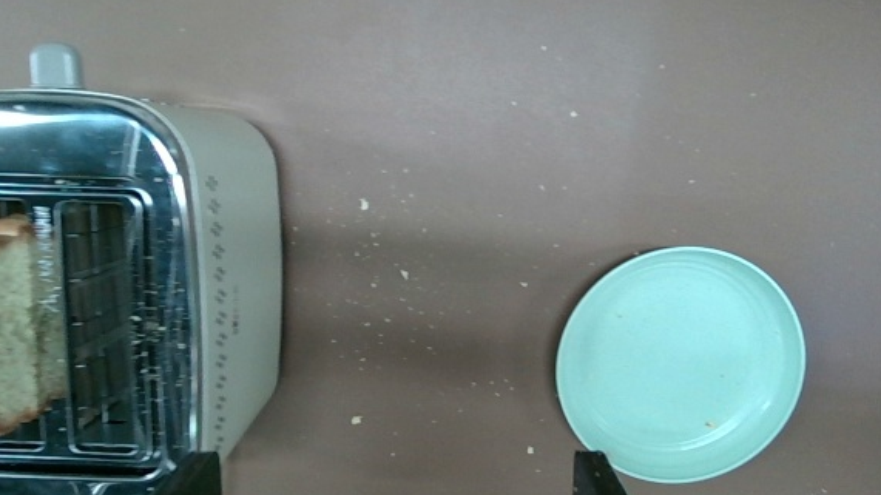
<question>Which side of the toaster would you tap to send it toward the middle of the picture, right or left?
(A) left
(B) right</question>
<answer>(A) left</answer>
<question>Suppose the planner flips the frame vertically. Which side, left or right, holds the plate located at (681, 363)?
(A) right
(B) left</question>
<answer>(A) right</answer>
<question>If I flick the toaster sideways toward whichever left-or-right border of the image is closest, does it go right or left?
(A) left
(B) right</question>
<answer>(A) left</answer>
